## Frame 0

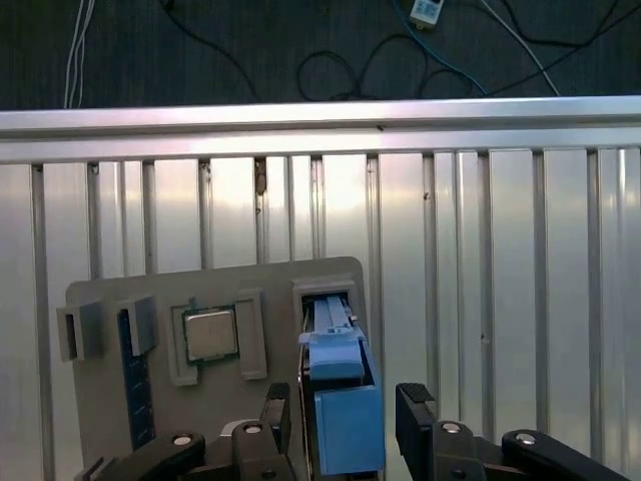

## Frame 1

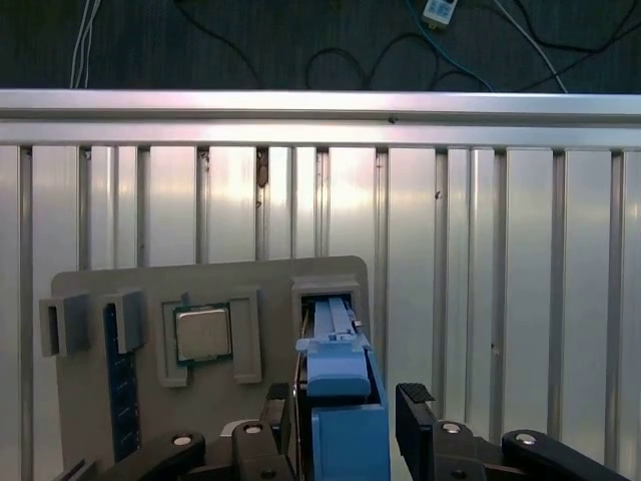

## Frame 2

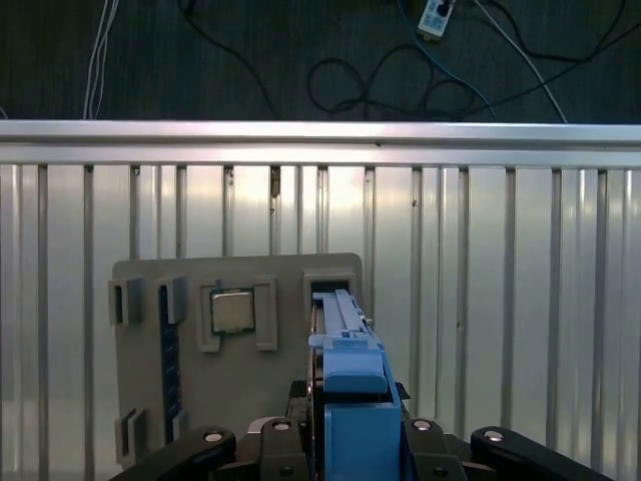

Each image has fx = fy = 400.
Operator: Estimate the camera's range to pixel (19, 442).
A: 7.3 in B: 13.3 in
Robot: B
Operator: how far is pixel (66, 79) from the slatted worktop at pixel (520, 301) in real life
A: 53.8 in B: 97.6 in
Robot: A
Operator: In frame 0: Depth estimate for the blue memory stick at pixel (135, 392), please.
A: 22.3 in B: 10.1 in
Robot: B
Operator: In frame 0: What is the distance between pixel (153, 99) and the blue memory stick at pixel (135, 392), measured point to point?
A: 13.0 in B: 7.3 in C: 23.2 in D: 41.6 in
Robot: D
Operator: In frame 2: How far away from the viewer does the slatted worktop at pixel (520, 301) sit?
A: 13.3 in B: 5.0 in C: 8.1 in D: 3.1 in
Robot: A
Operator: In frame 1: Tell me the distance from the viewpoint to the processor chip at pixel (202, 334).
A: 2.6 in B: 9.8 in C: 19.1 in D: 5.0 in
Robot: B
